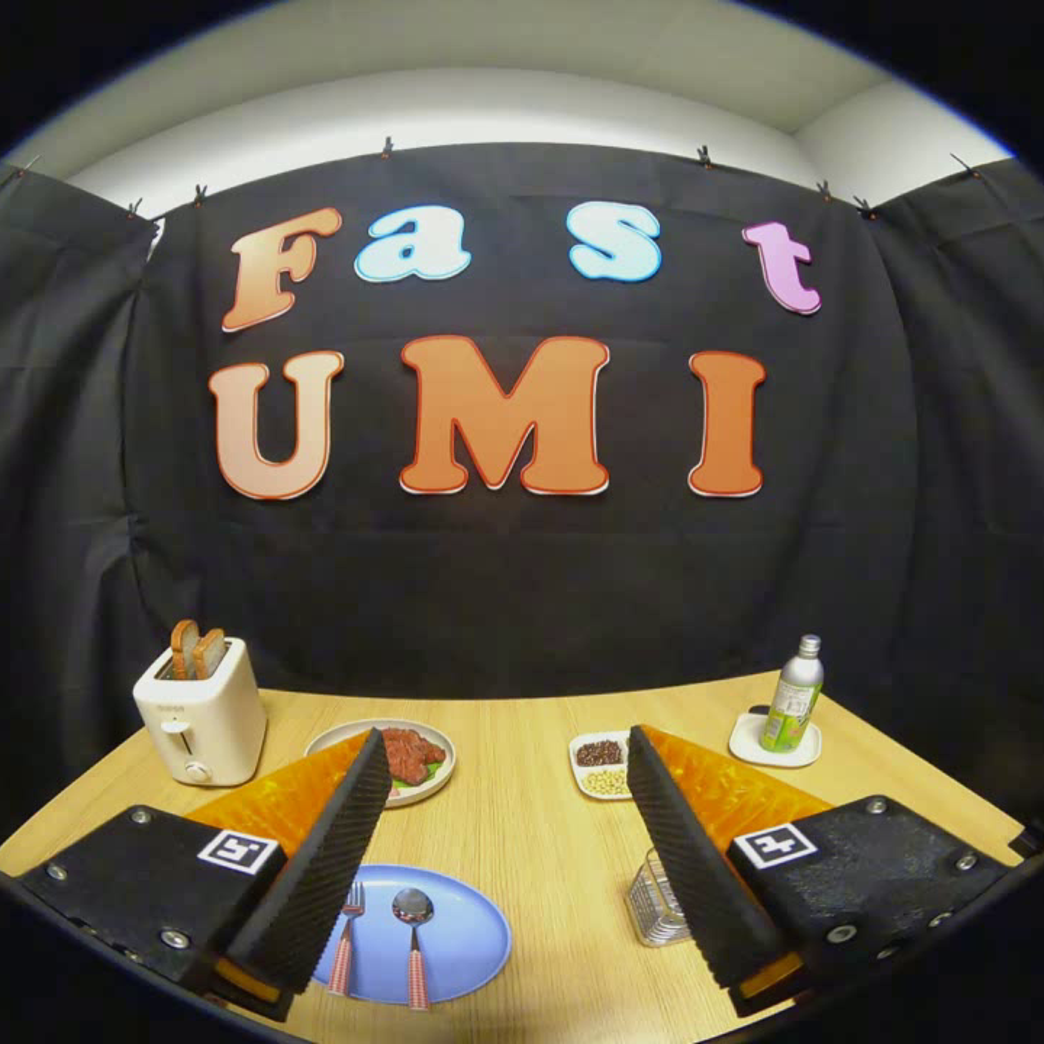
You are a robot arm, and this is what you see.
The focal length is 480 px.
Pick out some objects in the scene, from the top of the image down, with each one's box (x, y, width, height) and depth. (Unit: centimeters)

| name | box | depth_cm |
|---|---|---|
| orange letter | [222, 207, 120, 127] | 70.1 |
| orange letter | [400, 335, 209, 159] | 74.8 |
| orange letter | [209, 351, 135, 149] | 74.8 |
| orange letter | [689, 351, 77, 146] | 77.2 |
| clear green bottle | [758, 635, 66, 118] | 47.5 |
| white toaster | [133, 638, 134, 148] | 41.6 |
| white coaster | [729, 713, 93, 54] | 52.4 |
| red meat | [380, 728, 65, 58] | 52.6 |

